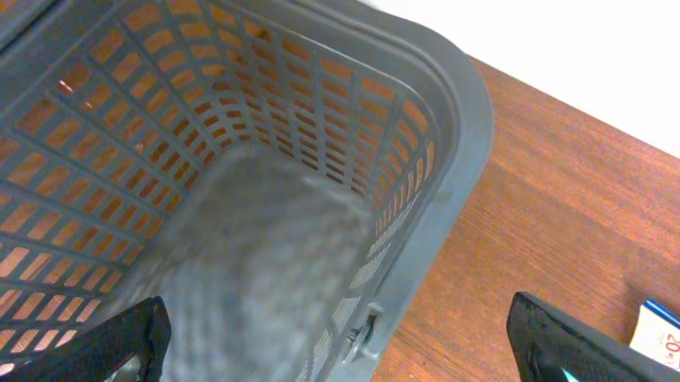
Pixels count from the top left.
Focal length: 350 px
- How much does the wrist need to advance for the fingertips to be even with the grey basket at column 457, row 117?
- Around 11.6 centimetres.
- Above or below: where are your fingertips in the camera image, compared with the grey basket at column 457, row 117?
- Below.
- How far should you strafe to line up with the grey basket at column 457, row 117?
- Right: 6.4 centimetres.
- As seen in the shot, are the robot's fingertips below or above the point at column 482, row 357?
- Above.
